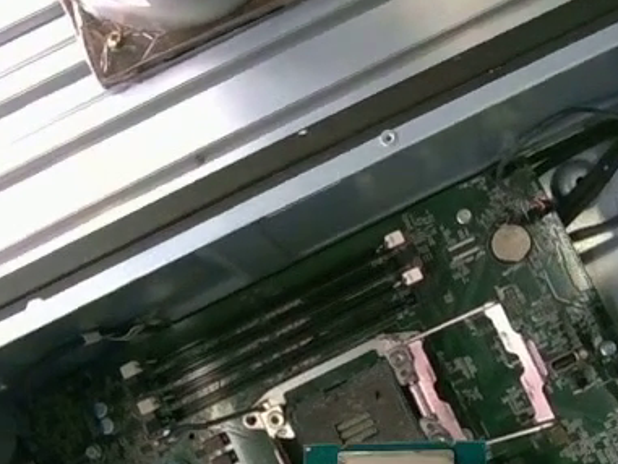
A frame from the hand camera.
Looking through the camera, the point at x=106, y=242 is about nineteen centimetres away.
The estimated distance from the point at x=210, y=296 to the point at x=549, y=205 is eighteen centimetres.
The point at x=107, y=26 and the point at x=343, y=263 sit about nineteen centimetres from each other.
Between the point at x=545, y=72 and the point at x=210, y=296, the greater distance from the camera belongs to the point at x=210, y=296.
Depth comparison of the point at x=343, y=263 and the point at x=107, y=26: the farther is the point at x=107, y=26.
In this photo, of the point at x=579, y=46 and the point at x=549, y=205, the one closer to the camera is the point at x=579, y=46.
